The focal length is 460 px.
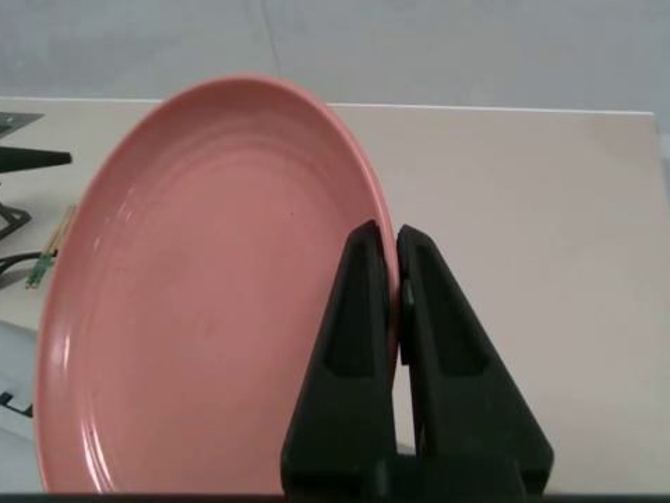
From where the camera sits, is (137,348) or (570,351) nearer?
(137,348)

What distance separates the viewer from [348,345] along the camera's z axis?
0.277 feet

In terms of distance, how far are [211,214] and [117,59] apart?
105.7 centimetres

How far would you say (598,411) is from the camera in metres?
0.330

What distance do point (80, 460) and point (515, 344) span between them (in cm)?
33.2

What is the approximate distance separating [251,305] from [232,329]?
1.2 centimetres

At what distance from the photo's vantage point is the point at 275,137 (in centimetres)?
15.6

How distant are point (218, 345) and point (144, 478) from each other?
5.3 centimetres

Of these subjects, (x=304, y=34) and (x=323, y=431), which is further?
(x=304, y=34)

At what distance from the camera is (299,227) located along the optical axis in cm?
14.9

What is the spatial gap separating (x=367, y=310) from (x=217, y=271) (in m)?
0.091

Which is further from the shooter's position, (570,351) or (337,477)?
(570,351)

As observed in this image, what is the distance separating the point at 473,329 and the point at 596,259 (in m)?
0.433

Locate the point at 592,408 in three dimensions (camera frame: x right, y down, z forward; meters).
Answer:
(0.194, 0.119, 0.333)

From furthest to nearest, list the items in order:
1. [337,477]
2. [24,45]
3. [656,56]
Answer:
[24,45]
[656,56]
[337,477]

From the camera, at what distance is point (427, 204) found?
56.7 cm

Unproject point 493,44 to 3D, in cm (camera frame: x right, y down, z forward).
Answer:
(23.9, -31.4, 67.6)

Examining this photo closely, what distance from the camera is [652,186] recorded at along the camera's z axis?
519mm

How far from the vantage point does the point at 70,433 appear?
17.8 centimetres

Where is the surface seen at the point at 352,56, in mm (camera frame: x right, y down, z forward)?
(30, -340, 792)

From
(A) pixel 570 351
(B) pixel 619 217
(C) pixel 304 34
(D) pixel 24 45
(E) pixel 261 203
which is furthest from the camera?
(D) pixel 24 45

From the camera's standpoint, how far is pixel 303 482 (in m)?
0.063

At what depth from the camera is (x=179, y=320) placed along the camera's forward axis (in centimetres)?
17.3
